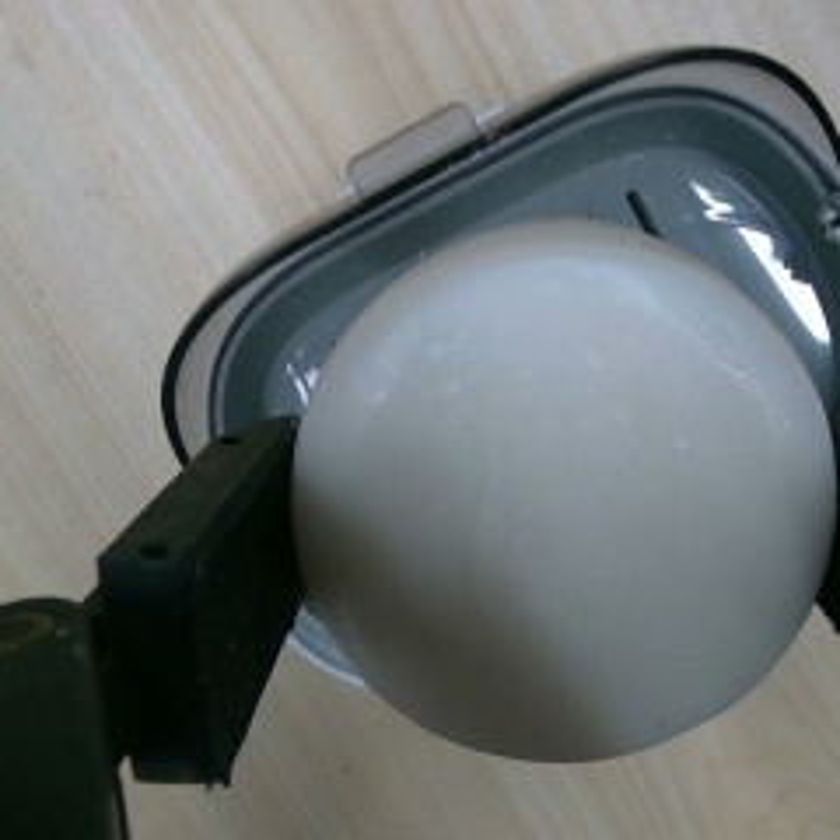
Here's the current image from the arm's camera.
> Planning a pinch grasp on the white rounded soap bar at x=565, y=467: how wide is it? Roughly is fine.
About 6 cm, judging by the image.
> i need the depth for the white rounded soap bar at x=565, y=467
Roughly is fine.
7 cm or so.
